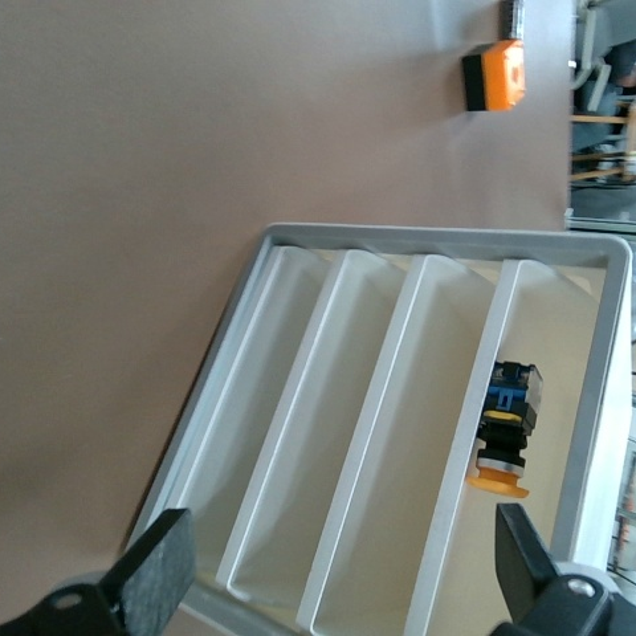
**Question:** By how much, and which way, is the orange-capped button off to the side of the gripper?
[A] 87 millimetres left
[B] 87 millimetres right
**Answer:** B

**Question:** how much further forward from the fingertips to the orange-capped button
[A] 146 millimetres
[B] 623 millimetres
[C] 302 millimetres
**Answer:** A

